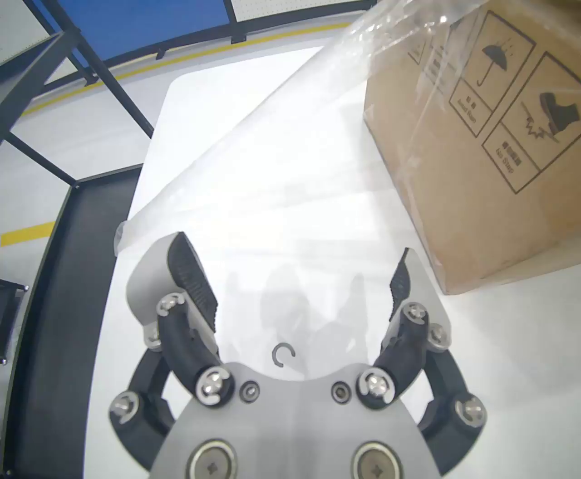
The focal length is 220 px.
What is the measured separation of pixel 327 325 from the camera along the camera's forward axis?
0.589ft

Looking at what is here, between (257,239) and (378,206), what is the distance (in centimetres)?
12.8

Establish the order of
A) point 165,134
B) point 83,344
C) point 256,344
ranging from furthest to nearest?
point 83,344 → point 165,134 → point 256,344

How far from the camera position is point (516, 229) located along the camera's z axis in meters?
0.096

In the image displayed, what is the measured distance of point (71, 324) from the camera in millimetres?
442

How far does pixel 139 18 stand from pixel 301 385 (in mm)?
2622

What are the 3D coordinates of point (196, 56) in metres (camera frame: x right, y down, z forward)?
(-0.829, -1.535, 1.714)

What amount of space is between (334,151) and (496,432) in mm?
291

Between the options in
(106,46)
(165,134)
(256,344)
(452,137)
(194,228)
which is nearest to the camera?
(452,137)

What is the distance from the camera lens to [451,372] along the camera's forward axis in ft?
0.233

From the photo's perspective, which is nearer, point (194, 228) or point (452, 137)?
point (452, 137)

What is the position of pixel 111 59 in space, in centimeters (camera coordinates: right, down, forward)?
(-160.2, -157.0, 171.1)

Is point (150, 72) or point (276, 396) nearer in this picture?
point (276, 396)

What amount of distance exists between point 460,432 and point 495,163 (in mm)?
114

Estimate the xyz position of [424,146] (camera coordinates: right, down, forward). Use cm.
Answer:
(9.6, -6.9, 15.8)

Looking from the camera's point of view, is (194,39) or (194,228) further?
(194,39)

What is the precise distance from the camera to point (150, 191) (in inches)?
10.51

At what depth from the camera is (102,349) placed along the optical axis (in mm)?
191

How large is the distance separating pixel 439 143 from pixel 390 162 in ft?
0.281

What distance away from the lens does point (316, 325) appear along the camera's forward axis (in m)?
0.180

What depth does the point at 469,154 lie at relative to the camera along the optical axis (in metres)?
0.115

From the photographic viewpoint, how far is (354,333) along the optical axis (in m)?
0.174

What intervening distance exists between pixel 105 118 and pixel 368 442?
2.162 metres
